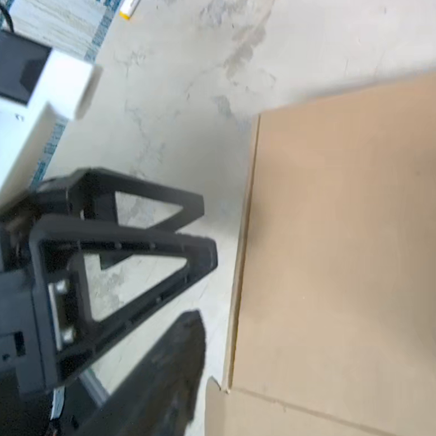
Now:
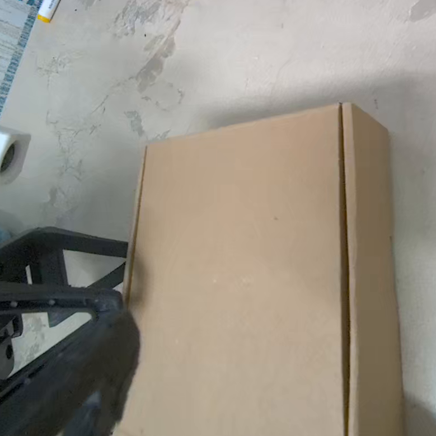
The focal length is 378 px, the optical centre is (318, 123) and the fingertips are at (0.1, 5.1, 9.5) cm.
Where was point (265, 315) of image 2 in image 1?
[409, 268]
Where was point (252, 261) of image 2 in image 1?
[390, 216]
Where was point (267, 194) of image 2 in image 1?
[403, 151]
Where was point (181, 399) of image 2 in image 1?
[311, 355]
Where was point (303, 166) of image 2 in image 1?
out of view
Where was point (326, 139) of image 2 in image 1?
out of view
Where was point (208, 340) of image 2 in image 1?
[340, 295]
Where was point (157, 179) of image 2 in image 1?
[272, 142]
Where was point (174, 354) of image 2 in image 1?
[300, 309]
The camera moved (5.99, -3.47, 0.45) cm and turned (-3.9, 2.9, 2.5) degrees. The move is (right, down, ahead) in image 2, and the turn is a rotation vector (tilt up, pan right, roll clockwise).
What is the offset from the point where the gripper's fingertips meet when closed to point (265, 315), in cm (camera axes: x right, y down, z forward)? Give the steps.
Same point in image 1: (409, 268)
Lens distortion: small
Without the rotation = (409, 268) rotated by (3.9, -2.9, -2.5) degrees = (393, 234)
Parallax in x = 393 - 265 = 128 px
Pixels from centre = 393 - 318 = 75 px
Depth = (focal length * move right - pixels from centre * move ahead) / parallax = (378 * 5.99 - 75 * 0.45) / 128 = (2264.22 - 33.75) / 128 = 2230.47 / 128 = 17.4 cm
Right of the camera ≈ -2.4 cm
Down from the camera ≈ 8.3 cm
Offset = (right, down, depth) - fingertips = (-2.4, 8.3, 17.4) - (0.1, 5.1, 9.5) = (-2.5, 3.2, 7.9) cm
Would closing now pinch that exact spot? no
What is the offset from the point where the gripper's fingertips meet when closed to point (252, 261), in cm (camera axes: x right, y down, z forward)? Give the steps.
Same point in image 1: (390, 216)
Lens distortion: small
Without the rotation = (390, 216) rotated by (3.9, -2.9, -2.5) degrees = (373, 186)
Parallax in x = 373 - 252 = 121 px
Pixels from centre = 373 - 318 = 55 px
Depth = (focal length * move right - pixels from centre * move ahead) / parallax = (378 * 5.99 - 55 * 0.45) / 121 = (2264.22 - 24.75) / 121 = 2239.47 / 121 = 18.5 cm
Right of the camera ≈ -3.2 cm
Down from the camera ≈ 6.3 cm
Offset = (right, down, depth) - fingertips = (-3.2, 6.3, 18.5) - (0.1, 5.1, 9.5) = (-3.3, 1.2, 9.0) cm
Would closing now pinch that exact spot? no
